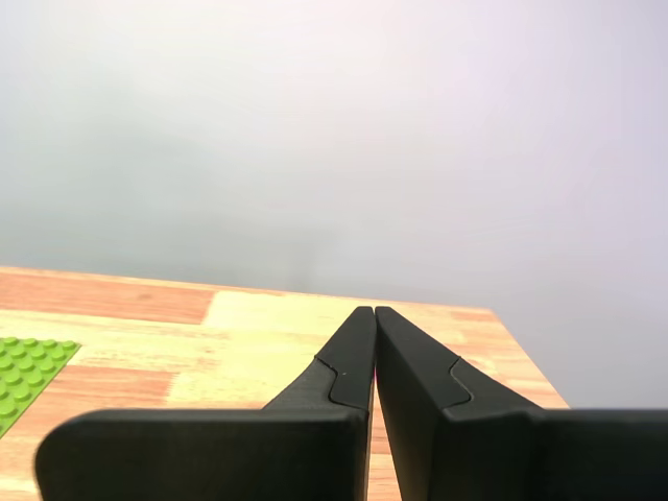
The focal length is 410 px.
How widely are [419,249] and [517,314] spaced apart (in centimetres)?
35.2

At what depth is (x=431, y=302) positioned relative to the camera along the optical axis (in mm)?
1115

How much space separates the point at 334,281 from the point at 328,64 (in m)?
0.518

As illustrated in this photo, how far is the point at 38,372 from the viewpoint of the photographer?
1.119 feet

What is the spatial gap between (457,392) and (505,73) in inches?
39.54

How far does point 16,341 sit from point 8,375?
0.052 m

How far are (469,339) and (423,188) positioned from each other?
568 millimetres

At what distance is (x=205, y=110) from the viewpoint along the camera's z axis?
0.891 metres

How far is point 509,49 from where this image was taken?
2.925 ft

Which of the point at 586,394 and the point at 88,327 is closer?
the point at 88,327

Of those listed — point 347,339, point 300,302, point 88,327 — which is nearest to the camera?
point 347,339

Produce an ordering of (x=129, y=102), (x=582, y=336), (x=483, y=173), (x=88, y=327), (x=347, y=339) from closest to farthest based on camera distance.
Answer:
(x=347, y=339) < (x=88, y=327) < (x=129, y=102) < (x=483, y=173) < (x=582, y=336)

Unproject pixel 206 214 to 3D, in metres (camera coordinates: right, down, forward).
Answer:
(-0.320, -0.085, 0.977)

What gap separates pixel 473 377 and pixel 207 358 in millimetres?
363

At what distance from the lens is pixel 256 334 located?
43.7cm

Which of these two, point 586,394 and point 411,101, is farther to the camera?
point 586,394

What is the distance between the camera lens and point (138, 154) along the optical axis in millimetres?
911

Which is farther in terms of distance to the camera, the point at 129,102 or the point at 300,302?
the point at 129,102

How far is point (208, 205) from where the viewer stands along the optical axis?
969mm

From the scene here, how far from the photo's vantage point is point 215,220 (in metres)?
0.985

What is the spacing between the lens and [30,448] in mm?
277

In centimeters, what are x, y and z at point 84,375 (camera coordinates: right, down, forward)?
(-21.8, 10.6, 34.6)

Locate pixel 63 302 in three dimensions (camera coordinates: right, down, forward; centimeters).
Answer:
(-30.0, 5.6, 44.1)
